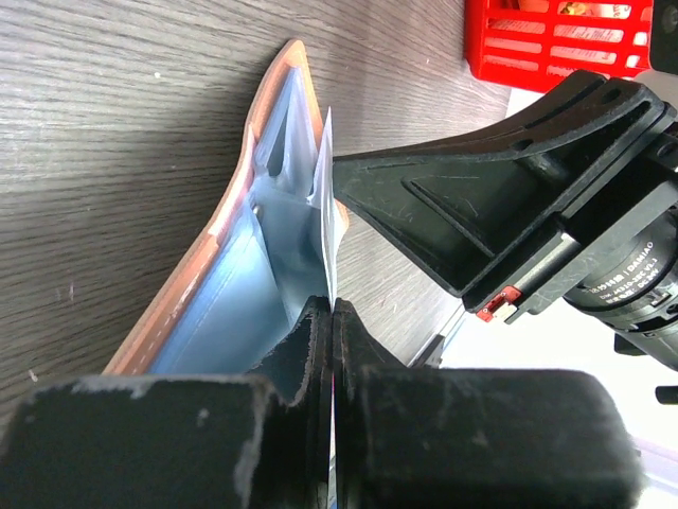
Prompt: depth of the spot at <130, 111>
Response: Its depth is about 10.9 cm.

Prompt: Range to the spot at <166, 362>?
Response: Maybe 12.5 cm.

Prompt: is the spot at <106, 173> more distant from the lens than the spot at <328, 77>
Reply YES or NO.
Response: NO

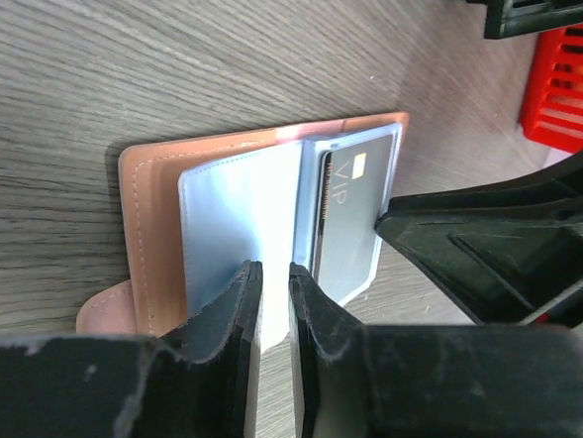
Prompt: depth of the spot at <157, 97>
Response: Its depth is about 10.8 cm.

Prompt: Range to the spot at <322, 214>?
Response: Maybe 16.7 cm.

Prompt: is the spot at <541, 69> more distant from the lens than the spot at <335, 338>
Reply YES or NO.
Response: YES

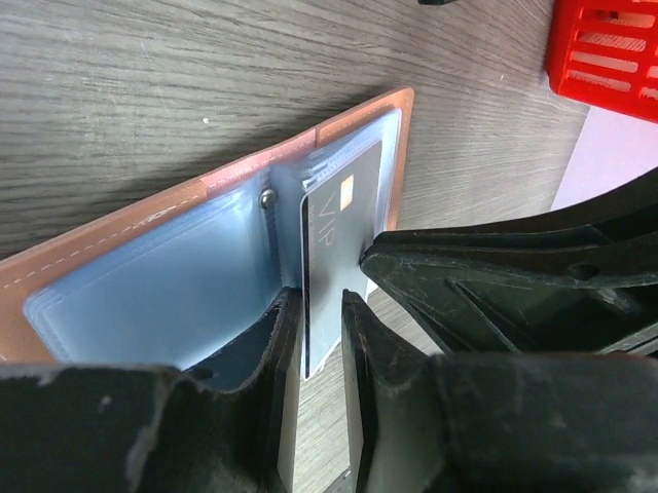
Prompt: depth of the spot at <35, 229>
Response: Its depth is about 8.6 cm.

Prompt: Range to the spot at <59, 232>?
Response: Maybe 9.0 cm.

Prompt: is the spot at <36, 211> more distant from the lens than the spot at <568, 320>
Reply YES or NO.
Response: NO

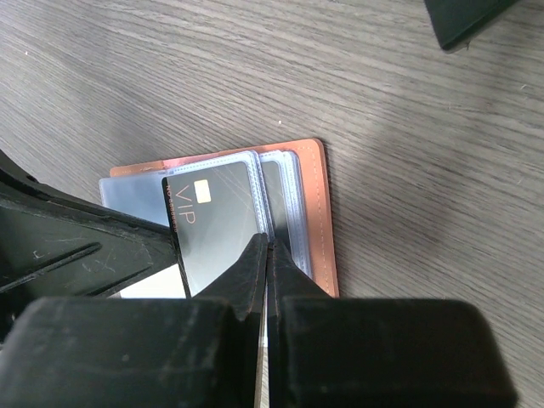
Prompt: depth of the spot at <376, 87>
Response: Its depth is about 12.1 cm.

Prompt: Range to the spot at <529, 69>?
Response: Maybe 9.6 cm.

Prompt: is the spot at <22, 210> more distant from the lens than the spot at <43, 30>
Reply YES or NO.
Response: NO

